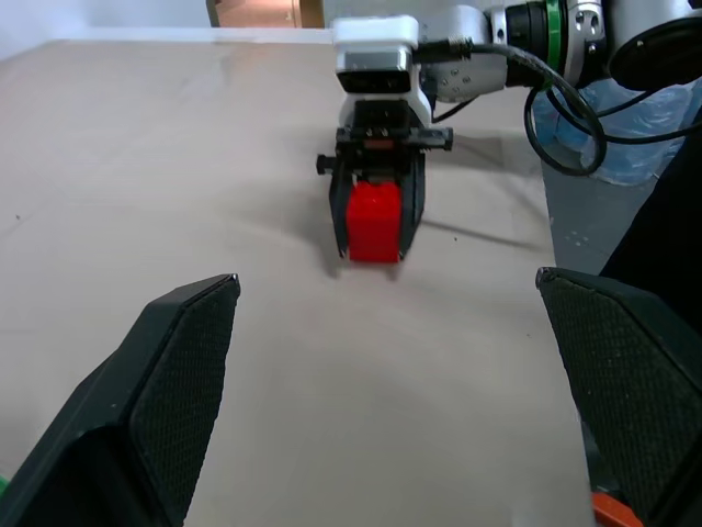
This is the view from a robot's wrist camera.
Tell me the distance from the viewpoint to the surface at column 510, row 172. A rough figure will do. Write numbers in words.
thirty-five centimetres

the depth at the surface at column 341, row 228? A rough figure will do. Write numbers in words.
twenty-six centimetres

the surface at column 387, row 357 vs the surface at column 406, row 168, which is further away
the surface at column 406, row 168

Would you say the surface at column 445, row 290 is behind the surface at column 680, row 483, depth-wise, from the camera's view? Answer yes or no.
yes

